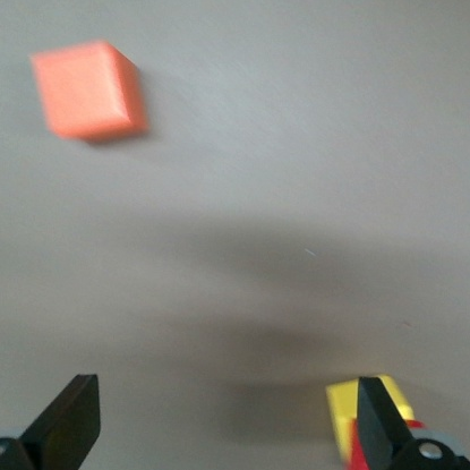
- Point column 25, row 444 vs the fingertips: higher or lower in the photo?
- lower
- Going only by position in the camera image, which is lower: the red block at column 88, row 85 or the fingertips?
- the fingertips
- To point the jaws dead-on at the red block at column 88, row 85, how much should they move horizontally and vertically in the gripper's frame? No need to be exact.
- left by 95 mm; up by 136 mm
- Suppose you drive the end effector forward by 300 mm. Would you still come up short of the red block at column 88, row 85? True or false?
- false
